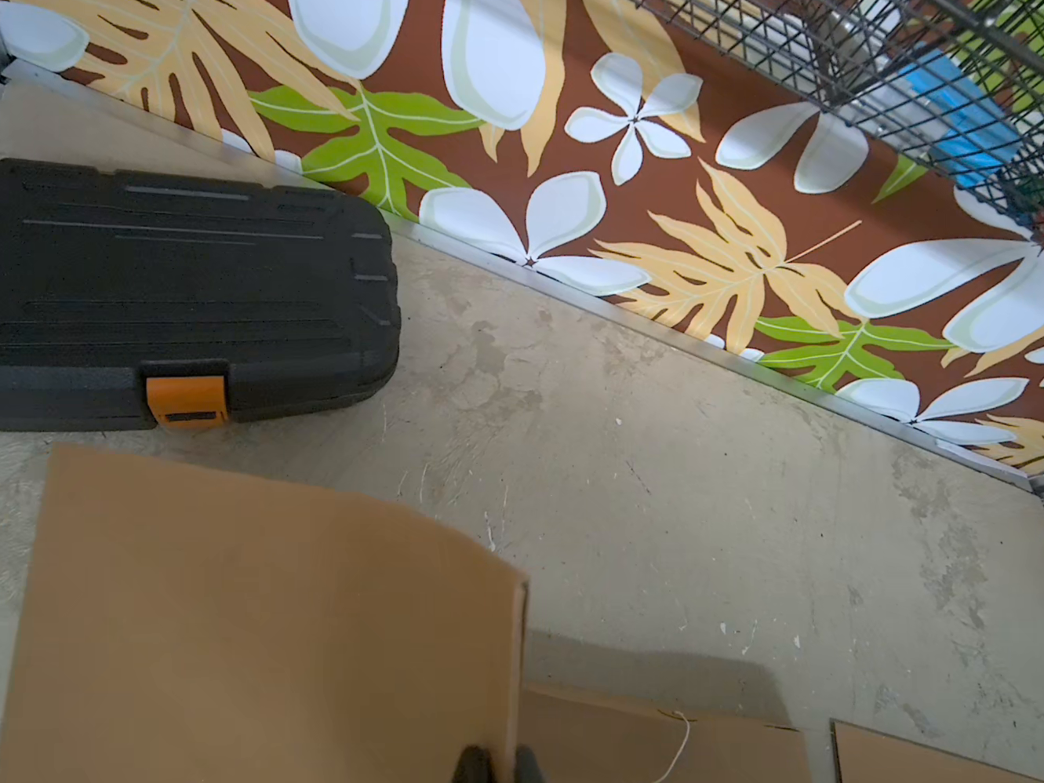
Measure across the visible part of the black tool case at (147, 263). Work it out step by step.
True span ≈ 13.9 cm
Edges: (132, 428), (156, 174)
Span in the image = √((156 − 132)² + (428 − 174)²) = 255 px
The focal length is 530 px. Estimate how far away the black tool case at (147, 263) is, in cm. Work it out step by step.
Depth = focal length × true span ÷ span in the image = 530 × 13.9 ÷ 255 = 28.9 cm
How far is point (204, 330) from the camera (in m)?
0.282
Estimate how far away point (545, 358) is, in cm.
44.2
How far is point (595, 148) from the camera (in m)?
0.408
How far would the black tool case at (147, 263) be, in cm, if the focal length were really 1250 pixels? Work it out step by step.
Depth = focal length × true span ÷ span in the image = 1250 × 13.9 ÷ 255 = 68.1 cm
